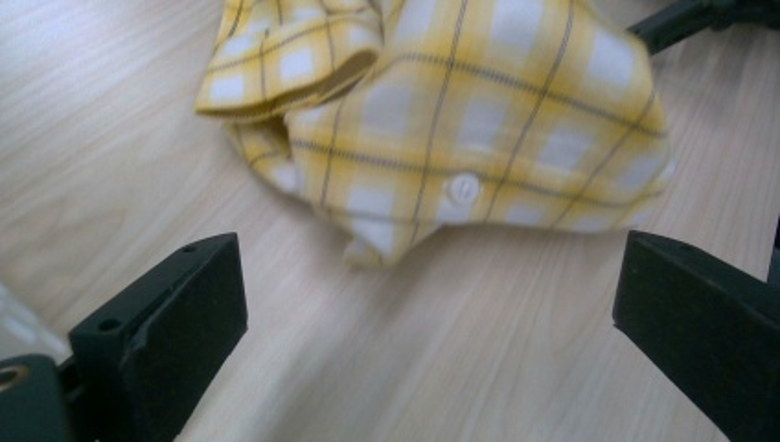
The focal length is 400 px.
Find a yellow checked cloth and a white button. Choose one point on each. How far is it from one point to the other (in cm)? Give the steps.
Yellow checked cloth: pixel (431, 115), depth: about 11.4 cm
White button: pixel (464, 185), depth: about 12.7 cm
Gap across the image: about 2.2 cm
Depth gap = 12.7 - 11.4 = 1.3 cm
Total distance = sqrt(gap across the image^2 + depth gap^2) = sqrt(2.2^2 + 1.3^2) = 2.6 cm
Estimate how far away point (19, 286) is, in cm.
13.9
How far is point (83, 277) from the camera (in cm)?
14.3
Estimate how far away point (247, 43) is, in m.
0.174
